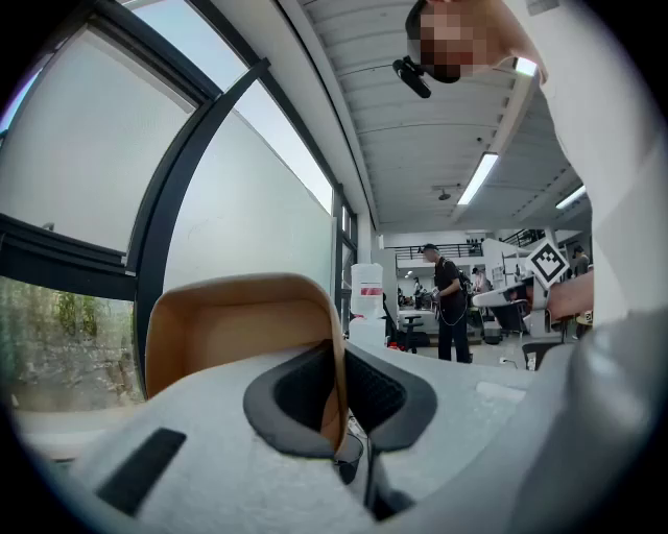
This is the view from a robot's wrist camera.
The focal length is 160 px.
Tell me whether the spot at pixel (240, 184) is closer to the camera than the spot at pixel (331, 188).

Yes.

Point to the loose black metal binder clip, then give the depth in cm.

Not visible.

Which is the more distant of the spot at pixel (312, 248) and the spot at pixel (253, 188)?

spot at pixel (312, 248)

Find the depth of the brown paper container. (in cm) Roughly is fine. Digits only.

13

